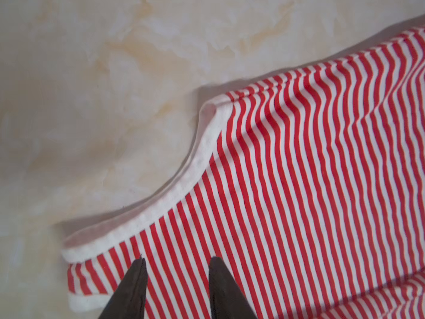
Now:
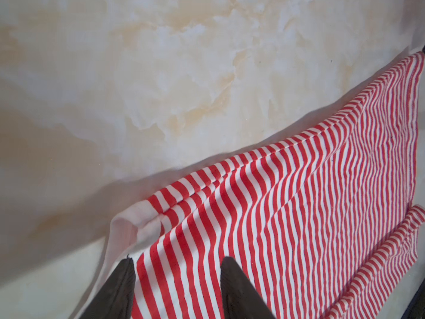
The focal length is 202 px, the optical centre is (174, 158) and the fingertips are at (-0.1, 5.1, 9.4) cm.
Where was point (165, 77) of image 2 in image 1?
[234, 11]
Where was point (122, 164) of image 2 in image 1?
[206, 75]
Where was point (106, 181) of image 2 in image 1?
[196, 86]
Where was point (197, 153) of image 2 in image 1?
[262, 67]
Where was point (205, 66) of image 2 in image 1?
out of view
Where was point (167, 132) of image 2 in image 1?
[237, 52]
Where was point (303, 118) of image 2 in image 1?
[382, 32]
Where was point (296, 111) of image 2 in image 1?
[371, 26]
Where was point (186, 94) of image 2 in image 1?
[250, 22]
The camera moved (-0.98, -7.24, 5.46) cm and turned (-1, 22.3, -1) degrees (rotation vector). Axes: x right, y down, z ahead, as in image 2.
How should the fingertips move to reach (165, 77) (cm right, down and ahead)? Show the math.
Match in image 1: (234, 11)
Lens distortion: small, but non-square pixels can throw off triangulation
Estimated depth ~ 11.8 cm
Right of the camera ~ -0.5 cm
Down from the camera ~ -4.4 cm
Offset = (right, down, depth) - fingertips = (-0.5, -4.4, 11.8) - (-0.1, 5.1, 9.4) = (-0.4, -9.5, 2.4) cm
Would closing now pinch that exact spot? no
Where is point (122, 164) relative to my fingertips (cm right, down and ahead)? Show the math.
Match in image 1: (206, 75)
Lens distortion: small, but non-square pixels can throw off triangulation
Estimated depth ~ 11.3 cm
Right of the camera = (x - centre x) * depth / focal length = (122 - 174) * 11.3 / 202 = -2.9 cm
Down from the camera = (y - centre y) * depth / focal length = (164 - 158) * 11.3 / 202 = 0.3 cm
Offset = (right, down, depth) - fingertips = (-2.9, 0.3, 11.3) - (-0.1, 5.1, 9.4) = (-2.8, -4.8, 1.9) cm
Would closing now pinch that exact spot? no
